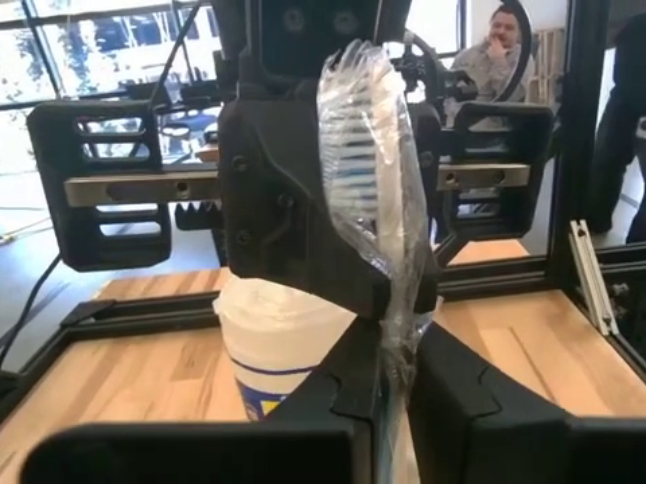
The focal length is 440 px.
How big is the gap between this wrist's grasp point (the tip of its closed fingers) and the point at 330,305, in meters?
0.164

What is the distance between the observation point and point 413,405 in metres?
0.084

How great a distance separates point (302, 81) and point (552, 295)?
557 millimetres

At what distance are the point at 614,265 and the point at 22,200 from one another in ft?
16.058

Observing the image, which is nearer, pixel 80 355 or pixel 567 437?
pixel 567 437

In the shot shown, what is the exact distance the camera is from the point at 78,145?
0.151 metres

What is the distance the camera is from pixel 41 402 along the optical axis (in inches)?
21.69

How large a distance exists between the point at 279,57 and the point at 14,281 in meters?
3.545

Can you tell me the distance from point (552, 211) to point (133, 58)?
4525mm

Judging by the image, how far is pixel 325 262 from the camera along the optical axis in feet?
0.372

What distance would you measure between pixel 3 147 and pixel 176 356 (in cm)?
503.7

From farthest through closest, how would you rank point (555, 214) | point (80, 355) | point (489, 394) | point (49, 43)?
point (49, 43)
point (80, 355)
point (555, 214)
point (489, 394)

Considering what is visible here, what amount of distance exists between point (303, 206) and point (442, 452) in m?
0.072

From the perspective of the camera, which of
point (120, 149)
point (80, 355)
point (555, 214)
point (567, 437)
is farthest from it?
point (80, 355)

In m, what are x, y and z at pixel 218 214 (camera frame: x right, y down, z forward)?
(-0.038, -0.010, 0.165)

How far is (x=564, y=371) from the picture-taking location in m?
0.465

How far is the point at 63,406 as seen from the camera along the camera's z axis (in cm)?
54.0

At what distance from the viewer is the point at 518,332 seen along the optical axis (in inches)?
21.07

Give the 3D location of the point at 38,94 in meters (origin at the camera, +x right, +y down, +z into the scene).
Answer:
(-2.707, -1.406, 4.329)

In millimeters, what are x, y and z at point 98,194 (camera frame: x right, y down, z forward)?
(-75, -16, 151)

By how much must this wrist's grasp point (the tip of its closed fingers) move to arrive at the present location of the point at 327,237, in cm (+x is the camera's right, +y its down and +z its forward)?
(-1.6, -2.1, 0.1)

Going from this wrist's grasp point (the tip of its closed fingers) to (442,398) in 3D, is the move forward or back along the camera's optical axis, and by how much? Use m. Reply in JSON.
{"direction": "back", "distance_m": 0.041}

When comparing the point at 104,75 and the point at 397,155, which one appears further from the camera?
the point at 104,75

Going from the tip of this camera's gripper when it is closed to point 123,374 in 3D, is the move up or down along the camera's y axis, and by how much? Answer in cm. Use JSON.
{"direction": "down", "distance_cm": 15.2}

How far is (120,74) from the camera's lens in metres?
4.266

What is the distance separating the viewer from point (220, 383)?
53.5cm

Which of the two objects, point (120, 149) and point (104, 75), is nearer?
point (120, 149)
